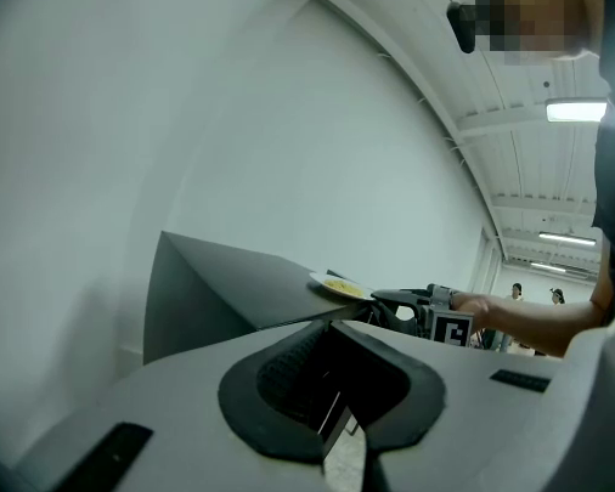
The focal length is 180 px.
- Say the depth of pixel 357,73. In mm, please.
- The depth is 898 mm.
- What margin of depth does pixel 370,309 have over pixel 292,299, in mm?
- 181 mm farther.
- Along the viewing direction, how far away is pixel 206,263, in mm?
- About 265 mm from the camera.
